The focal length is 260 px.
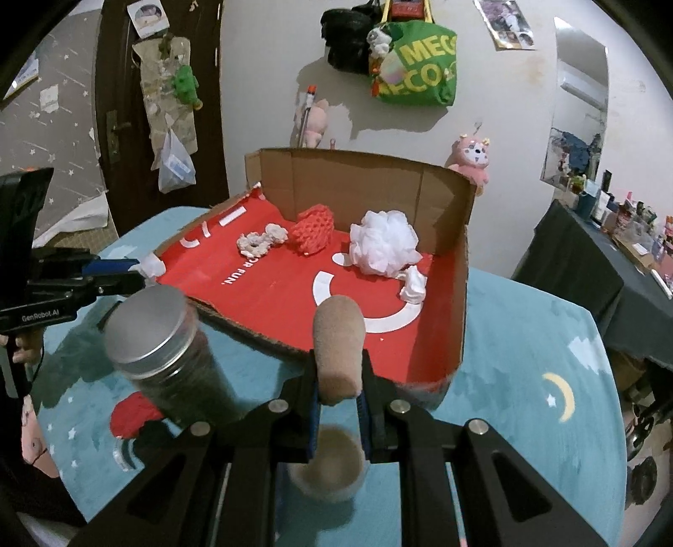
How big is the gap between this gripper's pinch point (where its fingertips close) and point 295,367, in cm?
11.7

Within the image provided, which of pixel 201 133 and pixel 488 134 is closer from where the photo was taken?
pixel 488 134

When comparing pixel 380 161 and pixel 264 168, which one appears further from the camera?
pixel 264 168

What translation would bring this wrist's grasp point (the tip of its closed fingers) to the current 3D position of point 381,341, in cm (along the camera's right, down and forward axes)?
(4.3, 1.4, 12.7)

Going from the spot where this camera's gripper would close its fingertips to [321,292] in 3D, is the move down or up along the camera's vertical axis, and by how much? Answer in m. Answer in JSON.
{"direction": "up", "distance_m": 0.036}

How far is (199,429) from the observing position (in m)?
0.059

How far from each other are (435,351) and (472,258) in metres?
1.122

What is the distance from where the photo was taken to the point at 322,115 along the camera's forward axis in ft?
3.186

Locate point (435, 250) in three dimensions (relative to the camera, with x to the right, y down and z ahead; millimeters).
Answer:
(152, -63, 377)

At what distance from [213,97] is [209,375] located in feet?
5.414

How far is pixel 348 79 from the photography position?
2.842 ft

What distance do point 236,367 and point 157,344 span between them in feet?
0.473

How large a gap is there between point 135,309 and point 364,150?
1.190m

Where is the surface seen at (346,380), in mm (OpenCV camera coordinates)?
(3, 31, 88)

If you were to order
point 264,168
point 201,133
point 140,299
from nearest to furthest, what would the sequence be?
1. point 140,299
2. point 264,168
3. point 201,133

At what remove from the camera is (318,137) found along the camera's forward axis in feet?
3.390

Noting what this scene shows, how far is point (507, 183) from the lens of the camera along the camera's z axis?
0.869m

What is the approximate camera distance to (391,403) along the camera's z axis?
7.6cm

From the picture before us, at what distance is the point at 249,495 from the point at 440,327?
0.790ft

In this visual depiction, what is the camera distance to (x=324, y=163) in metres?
0.367

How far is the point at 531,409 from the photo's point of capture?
0.611 feet

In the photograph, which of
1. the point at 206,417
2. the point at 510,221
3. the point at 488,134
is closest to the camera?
the point at 206,417

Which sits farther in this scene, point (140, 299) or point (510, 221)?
point (510, 221)

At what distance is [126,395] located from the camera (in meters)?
0.183

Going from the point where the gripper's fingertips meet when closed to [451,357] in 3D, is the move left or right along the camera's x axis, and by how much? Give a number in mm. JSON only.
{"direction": "right", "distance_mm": 83}

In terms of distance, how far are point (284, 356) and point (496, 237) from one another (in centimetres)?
117.9

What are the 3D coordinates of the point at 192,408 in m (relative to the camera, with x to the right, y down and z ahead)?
(-0.087, 0.069, 0.125)
